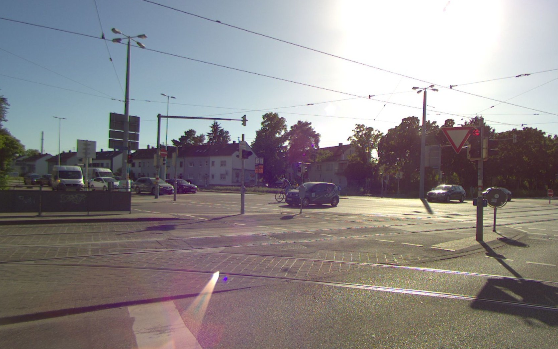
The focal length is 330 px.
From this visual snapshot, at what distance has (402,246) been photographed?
7.81m

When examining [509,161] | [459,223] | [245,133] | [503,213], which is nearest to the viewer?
[459,223]

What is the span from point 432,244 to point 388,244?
1.21 m

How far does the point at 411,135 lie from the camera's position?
184 ft

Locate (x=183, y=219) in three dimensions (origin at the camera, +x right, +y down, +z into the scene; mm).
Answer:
(-3446, 1554, 11902)

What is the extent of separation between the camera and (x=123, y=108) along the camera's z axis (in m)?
26.2

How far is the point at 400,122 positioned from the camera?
59565 mm

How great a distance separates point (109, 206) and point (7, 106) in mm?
43168

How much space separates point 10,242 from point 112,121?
2101 centimetres

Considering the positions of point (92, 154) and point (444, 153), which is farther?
point (444, 153)

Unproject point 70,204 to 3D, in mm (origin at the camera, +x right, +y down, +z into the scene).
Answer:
(-7448, 1025, 11863)

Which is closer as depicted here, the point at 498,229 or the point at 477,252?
the point at 477,252

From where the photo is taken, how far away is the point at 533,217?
15.8m

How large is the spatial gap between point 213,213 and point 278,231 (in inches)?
206

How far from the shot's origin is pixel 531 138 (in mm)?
60487

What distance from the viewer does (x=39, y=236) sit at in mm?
8133

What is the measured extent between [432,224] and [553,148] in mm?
75802

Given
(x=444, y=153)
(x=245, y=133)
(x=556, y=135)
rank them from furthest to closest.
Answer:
(x=556, y=135)
(x=444, y=153)
(x=245, y=133)

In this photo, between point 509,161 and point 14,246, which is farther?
point 509,161

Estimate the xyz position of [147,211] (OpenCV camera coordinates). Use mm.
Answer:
(-5782, 1560, 14517)

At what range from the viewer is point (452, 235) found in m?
9.50

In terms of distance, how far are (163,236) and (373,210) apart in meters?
12.7

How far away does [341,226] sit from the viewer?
36.6 ft
